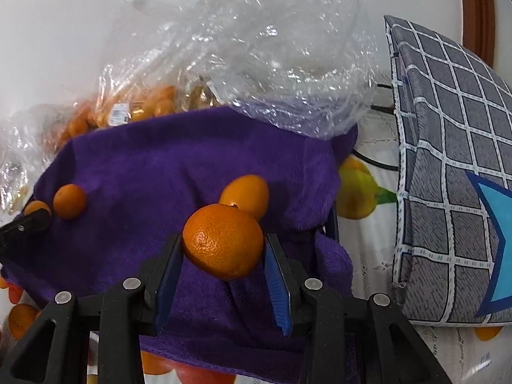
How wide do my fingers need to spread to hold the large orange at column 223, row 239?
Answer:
Around 0.040 m.
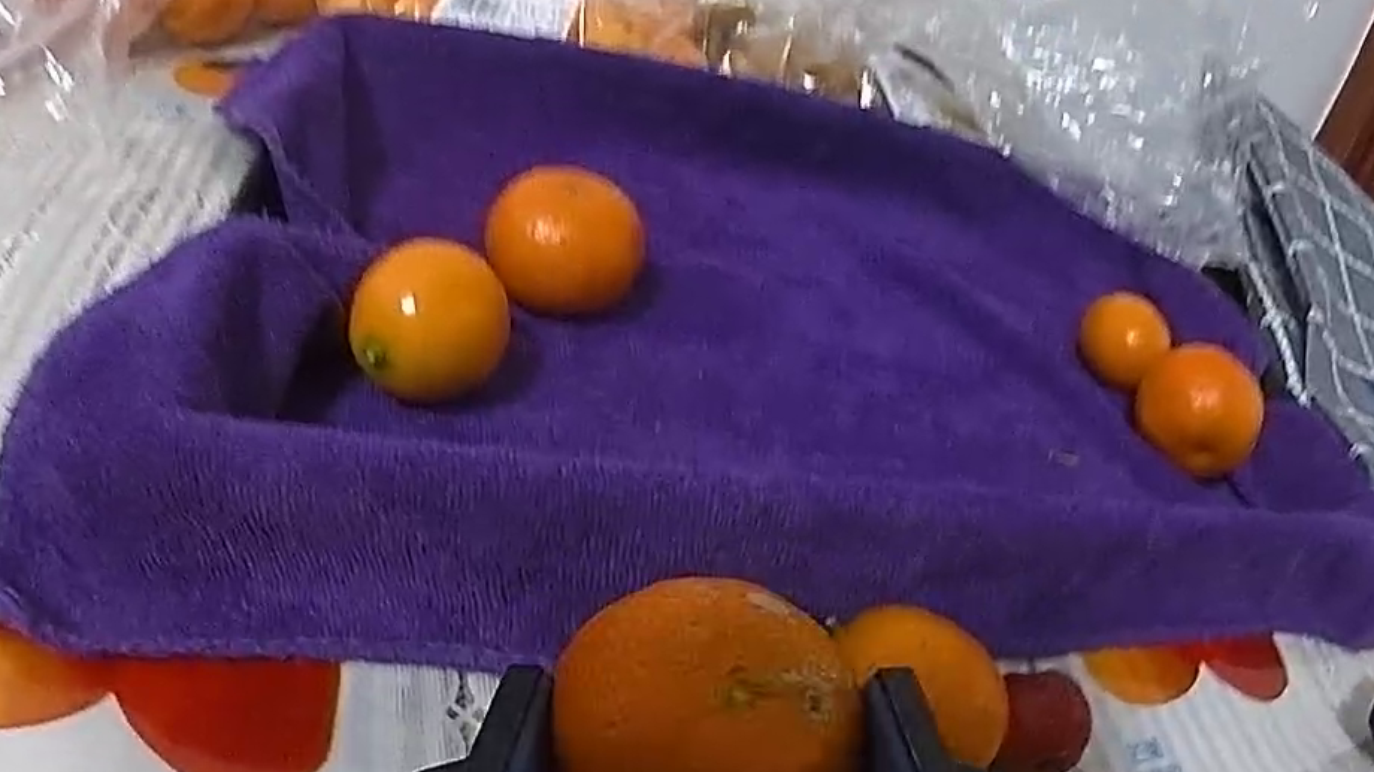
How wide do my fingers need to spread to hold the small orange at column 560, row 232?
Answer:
Around 0.040 m.
